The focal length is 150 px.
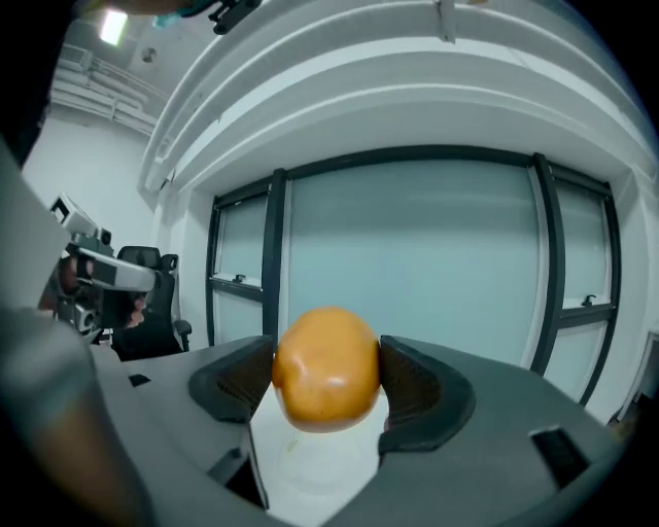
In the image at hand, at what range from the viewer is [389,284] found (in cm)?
81.4

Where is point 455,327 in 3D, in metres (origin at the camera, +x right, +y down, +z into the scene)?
(0.670, 0.356, 0.658)

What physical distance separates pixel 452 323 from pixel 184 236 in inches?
86.32

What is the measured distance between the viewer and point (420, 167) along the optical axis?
0.76 metres

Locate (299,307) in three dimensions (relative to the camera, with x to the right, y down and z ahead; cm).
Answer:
(-20.9, 31.8, 103.5)

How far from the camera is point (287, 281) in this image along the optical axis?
1069 mm

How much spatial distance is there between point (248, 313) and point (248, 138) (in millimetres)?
1376

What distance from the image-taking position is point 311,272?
3.303ft

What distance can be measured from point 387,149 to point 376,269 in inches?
27.98

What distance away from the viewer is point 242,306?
49.55 inches

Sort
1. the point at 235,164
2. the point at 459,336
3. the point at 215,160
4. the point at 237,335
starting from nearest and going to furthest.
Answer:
the point at 459,336, the point at 235,164, the point at 215,160, the point at 237,335

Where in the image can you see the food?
[327, 367]

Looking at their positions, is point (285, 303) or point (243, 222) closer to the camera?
point (285, 303)

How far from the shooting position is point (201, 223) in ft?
4.35

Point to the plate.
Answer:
(314,464)

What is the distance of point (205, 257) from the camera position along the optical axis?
1.40m

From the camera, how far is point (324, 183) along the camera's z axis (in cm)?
99.6

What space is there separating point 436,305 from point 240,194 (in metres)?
1.71

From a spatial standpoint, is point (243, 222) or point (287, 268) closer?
point (287, 268)
